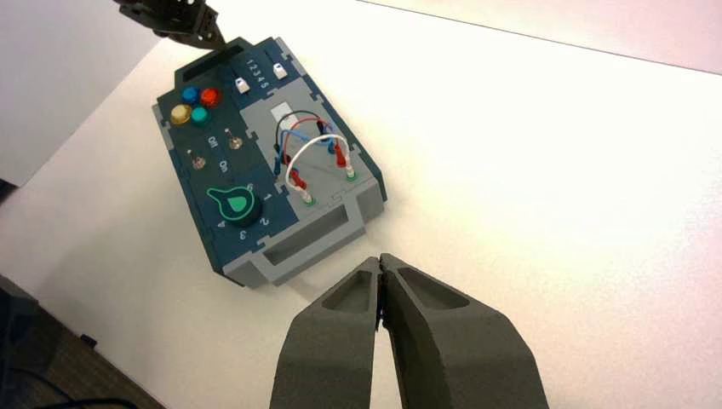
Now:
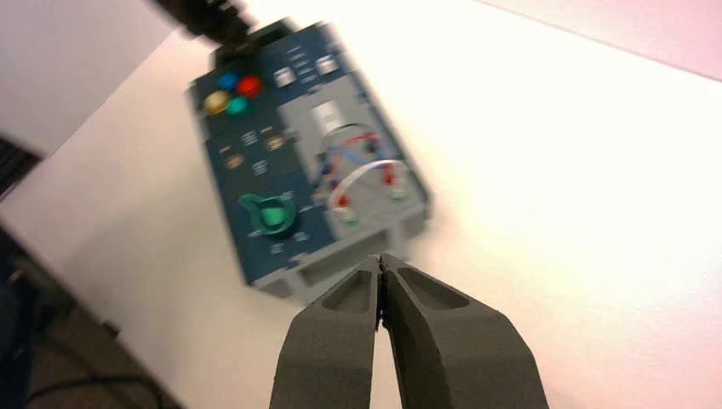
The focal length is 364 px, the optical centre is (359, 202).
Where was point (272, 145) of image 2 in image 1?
[233, 145]
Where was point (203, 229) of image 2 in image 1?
[176, 234]
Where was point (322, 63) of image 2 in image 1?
[276, 70]
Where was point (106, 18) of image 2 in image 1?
[75, 51]
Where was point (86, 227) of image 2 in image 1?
[62, 246]
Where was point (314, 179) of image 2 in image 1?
[274, 168]
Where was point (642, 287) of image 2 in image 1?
[582, 238]
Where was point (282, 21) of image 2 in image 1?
[238, 38]
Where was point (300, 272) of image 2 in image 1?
[265, 253]
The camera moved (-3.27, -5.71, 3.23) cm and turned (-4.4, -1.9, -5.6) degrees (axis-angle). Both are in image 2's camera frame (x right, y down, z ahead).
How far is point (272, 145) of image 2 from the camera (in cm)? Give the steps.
In image 1: (233, 145)
Lens distortion: small
Corrected for the turn = (233, 145) rotated by (4.4, 1.9, 5.6) degrees = (252, 105)
Parallax in y = 105 - 145 = -40 px
Pixels from centre = 105 - 202 = -97 px
Depth = (focal length × move down - pixels from centre × move ahead) / parallax = (364 × (-5.71) - (-97) × 3.23) / (-40) = (-2078.44 - (-313.31)) / (-40) = -1765.13 / (-40) = 44.1 cm
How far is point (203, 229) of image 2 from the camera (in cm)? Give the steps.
In image 1: (176, 234)
Lens distortion: small
Corrected for the turn = (176, 234) rotated by (4.4, 1.9, 5.6) degrees = (190, 189)
Parallax in y = 189 - 229 = -40 px
Pixels from centre = 189 - 202 = -13 px
Depth = (focal length × move down - pixels from centre × move ahead) / parallax = (364 × (-5.71) - (-13) × 3.23) / (-40) = (-2078.44 - (-41.99)) / (-40) = -2036.45 / (-40) = 50.9 cm
